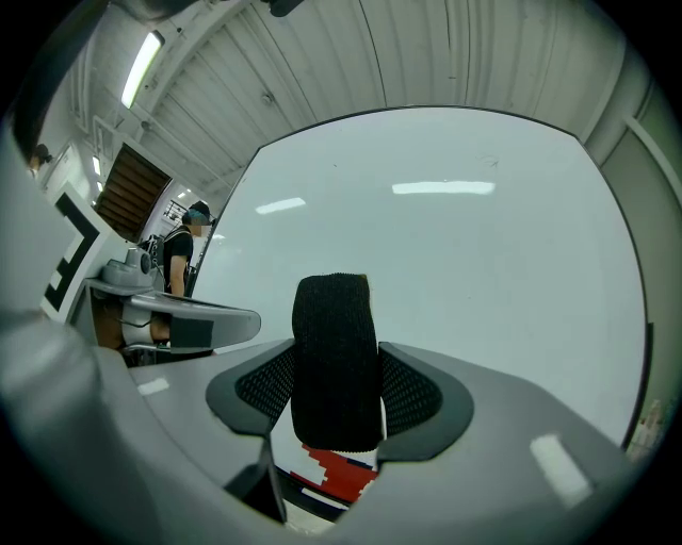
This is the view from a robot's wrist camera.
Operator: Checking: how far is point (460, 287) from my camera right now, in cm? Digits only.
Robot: 17.1
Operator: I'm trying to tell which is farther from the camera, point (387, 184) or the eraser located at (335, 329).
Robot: point (387, 184)
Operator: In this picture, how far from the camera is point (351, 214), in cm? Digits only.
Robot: 25.7
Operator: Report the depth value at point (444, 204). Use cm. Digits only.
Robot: 20.5
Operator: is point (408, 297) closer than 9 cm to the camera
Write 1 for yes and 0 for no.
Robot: 0
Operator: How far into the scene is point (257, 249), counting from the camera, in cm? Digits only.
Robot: 31.1
